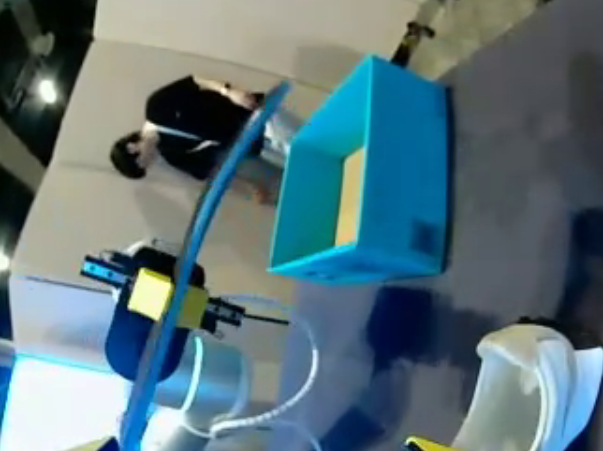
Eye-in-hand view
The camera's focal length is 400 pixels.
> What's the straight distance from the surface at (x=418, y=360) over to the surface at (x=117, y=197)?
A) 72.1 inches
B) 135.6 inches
A)
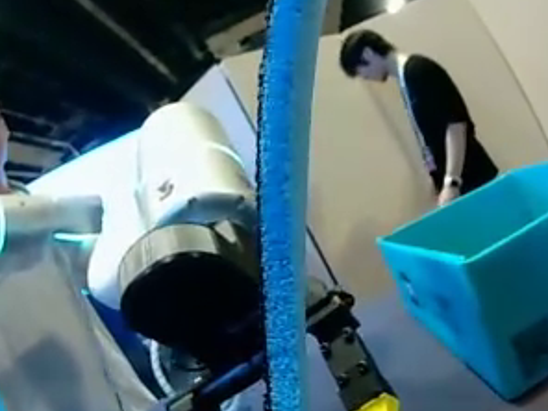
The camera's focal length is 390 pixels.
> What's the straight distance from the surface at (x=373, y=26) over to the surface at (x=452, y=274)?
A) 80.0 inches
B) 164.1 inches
A)
